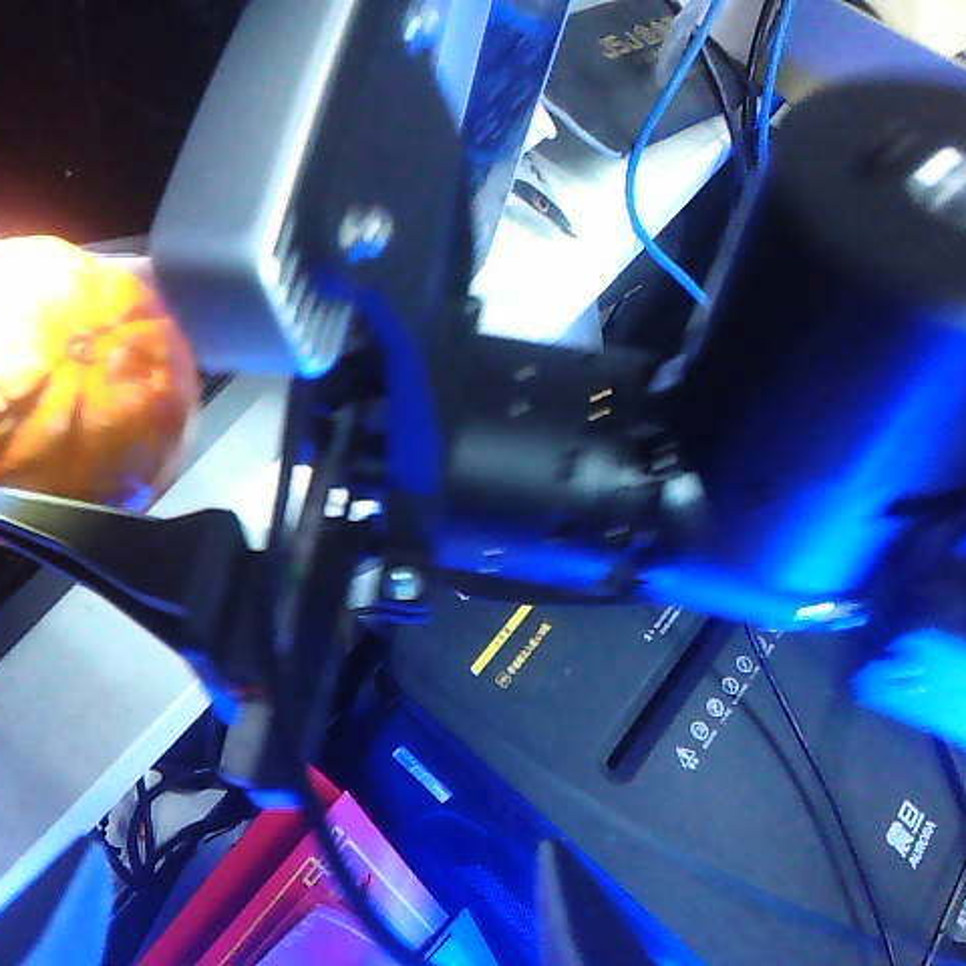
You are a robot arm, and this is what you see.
> In this picture, the orange is left of the gripper or right?
Left
> From the fingertips, how far forward (along the gripper axis) is the orange?
12.5 cm
> Compute the up-down displacement of the orange from the gripper's pointing axis in the tool frame.
Up by 0.4 cm
